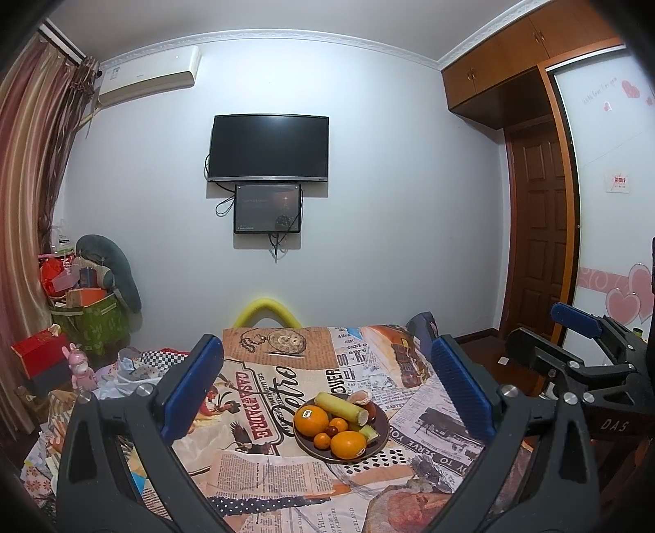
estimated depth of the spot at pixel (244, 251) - 1.5 m
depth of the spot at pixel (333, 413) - 0.4 m
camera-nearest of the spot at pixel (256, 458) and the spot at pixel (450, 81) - the spot at pixel (256, 458)
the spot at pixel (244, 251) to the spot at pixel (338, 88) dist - 1.3 m
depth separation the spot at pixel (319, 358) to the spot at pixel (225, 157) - 0.5 m
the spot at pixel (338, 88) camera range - 1.4 m
